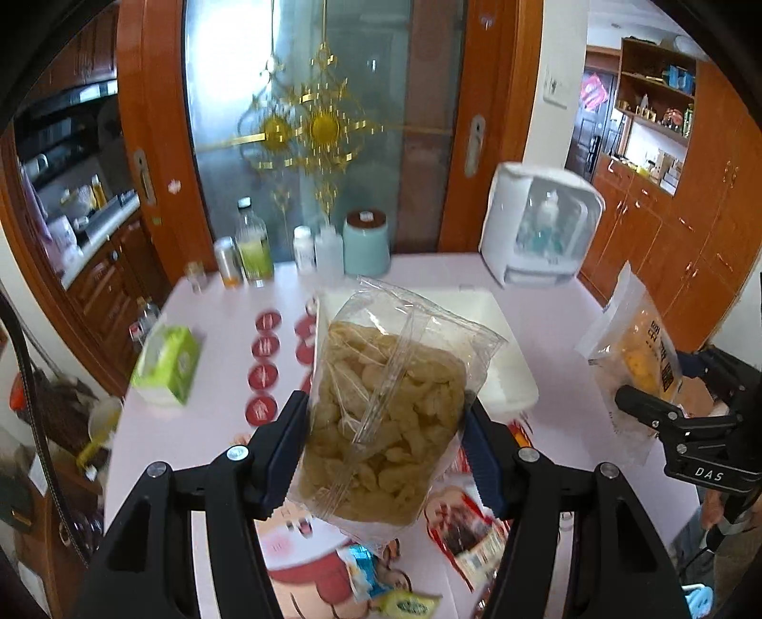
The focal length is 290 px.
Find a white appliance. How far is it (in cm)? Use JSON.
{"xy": [543, 214], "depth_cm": 55.4}
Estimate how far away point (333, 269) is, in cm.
63.5
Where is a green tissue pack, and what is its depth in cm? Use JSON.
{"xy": [165, 368], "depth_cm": 38.4}
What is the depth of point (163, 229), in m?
0.577
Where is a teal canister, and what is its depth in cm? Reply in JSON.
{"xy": [366, 231], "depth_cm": 58.5}
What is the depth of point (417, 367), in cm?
9.7
